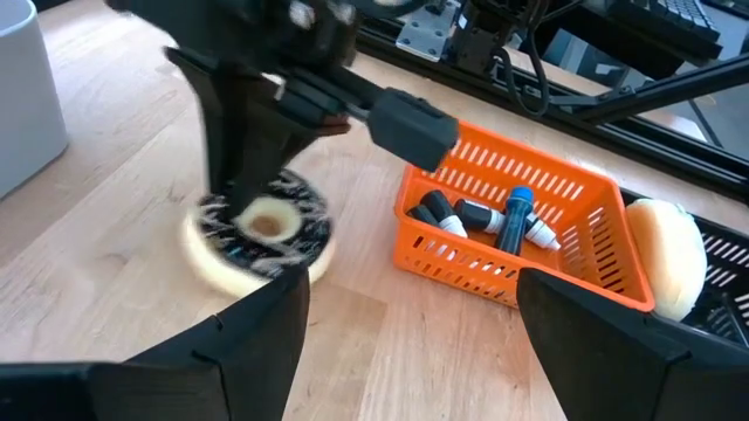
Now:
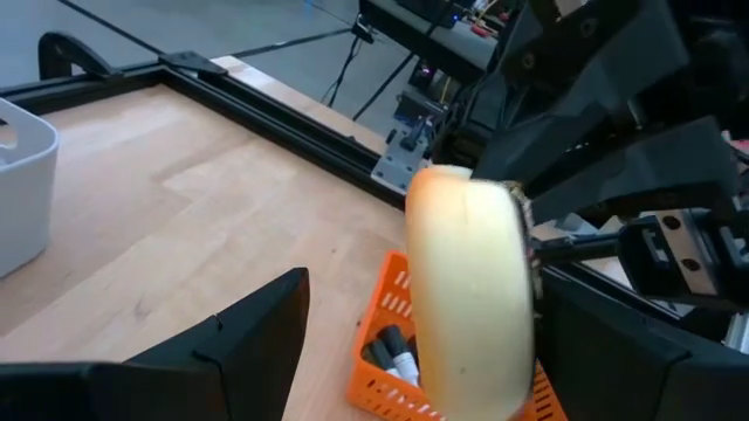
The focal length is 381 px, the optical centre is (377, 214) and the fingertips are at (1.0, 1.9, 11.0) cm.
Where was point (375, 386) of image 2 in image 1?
[422, 244]
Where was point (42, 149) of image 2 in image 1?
[21, 19]
